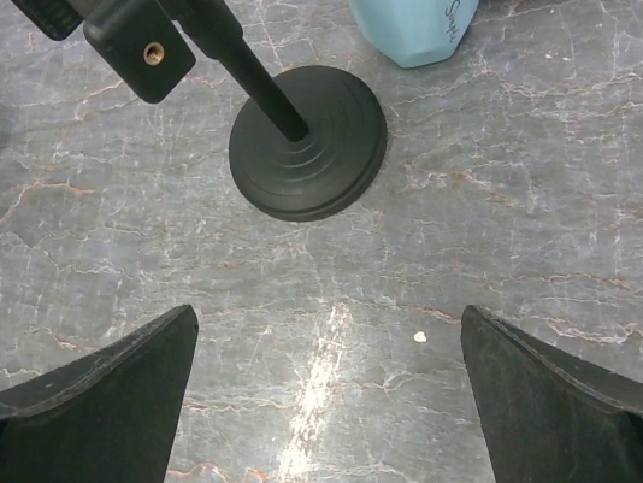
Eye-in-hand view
Looking through the camera, the spot at 39,342 is about 366 millimetres away.
By my estimate, the spot at 18,0 is 179 millimetres from the camera.
Comparing the spot at 231,267 and the spot at 99,99, the more distant object is the spot at 99,99.
